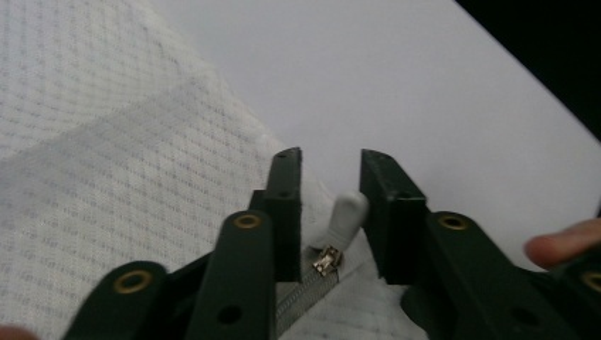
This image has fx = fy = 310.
Which is closer: the point at column 258, row 58, the point at column 313, row 279?
the point at column 313, row 279
which one is more distant the point at column 376, row 244 or the point at column 118, row 258
the point at column 118, row 258
So how far away from us is the point at column 339, row 323 in this picture? Report lengths in cm.
~13.6 centimeters
How far from the camera would you say the point at column 58, row 128 is? Report lengths in cm.
~12.9 centimeters
distance the point at column 376, row 244 and the point at column 258, row 58
Report lengths in cm.
~13.6 centimeters
What's the distance from my viewpoint to the point at column 71, row 254? Report lengths in cm.
~11.5 centimeters
